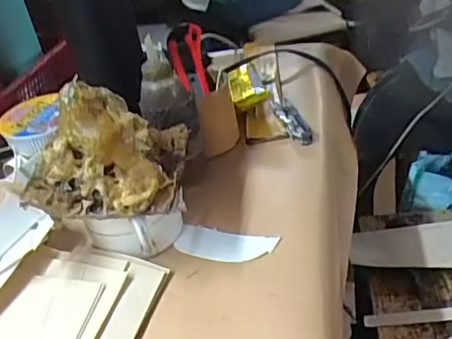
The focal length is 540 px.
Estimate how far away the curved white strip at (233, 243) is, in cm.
46.1
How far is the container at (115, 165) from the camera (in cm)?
45.5
